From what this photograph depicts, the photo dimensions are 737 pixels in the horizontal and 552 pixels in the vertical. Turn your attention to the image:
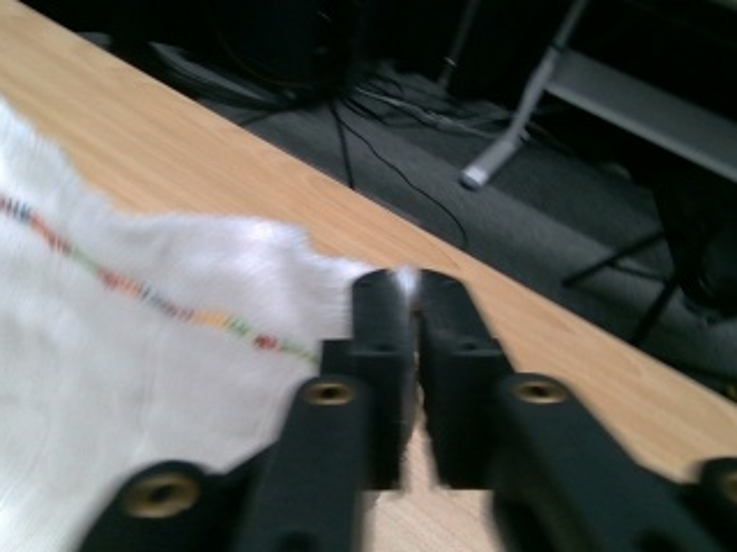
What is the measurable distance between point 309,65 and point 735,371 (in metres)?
1.42

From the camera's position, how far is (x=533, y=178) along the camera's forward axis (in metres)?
1.76

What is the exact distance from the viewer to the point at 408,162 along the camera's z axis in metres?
1.63

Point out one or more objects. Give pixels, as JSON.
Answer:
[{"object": "white cloth", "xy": [14, 346]}]

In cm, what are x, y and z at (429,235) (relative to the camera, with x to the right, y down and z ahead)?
(4.7, -3.1, 39.1)

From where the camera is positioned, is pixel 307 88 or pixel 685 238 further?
pixel 307 88

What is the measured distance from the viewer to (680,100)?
168.9 centimetres

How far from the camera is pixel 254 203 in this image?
0.37 metres

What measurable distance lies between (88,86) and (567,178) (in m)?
1.71

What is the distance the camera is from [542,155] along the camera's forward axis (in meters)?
1.88

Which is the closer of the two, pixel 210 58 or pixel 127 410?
pixel 127 410

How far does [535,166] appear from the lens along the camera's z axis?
1819 millimetres

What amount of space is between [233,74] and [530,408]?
162.1cm

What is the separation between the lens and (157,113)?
1.344ft

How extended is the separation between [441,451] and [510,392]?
1.7 centimetres

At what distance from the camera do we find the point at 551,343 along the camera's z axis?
1.133 feet

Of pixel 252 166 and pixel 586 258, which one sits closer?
pixel 252 166

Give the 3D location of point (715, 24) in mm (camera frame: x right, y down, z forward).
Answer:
(1043, -759, 1505)
